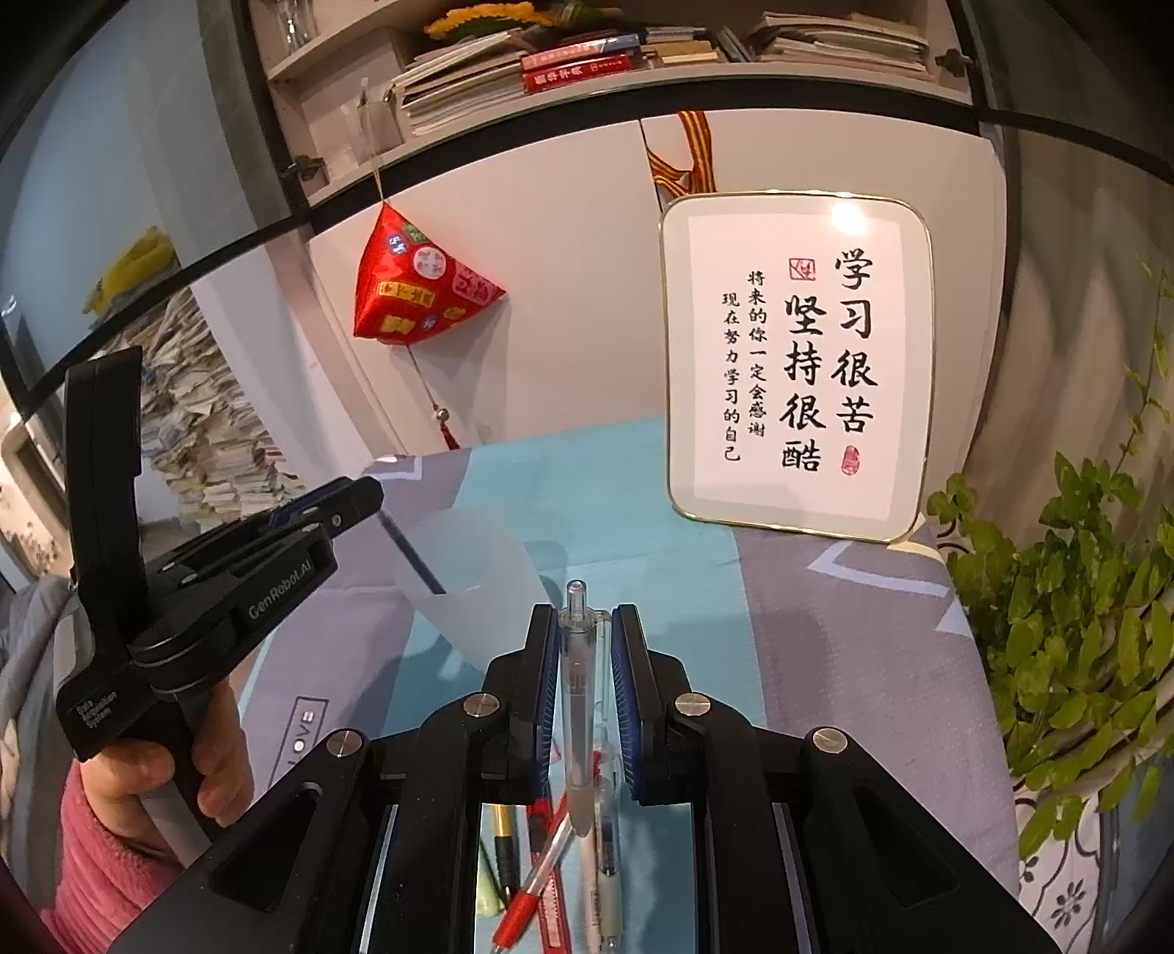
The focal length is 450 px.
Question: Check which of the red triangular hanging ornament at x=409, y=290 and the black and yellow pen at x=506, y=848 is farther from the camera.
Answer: Probably the red triangular hanging ornament.

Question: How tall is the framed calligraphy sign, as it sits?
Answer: Its top is 21.2 centimeters up.

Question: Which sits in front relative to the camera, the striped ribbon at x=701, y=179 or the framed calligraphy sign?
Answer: The framed calligraphy sign, by the look of it.

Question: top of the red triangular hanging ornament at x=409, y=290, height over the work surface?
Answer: It reaches 25.2 centimeters.

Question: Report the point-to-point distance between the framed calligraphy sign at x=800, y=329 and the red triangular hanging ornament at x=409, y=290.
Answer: Straight line: 42.2 centimeters.

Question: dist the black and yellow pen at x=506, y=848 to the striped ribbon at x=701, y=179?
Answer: Looks like 63.8 centimeters.

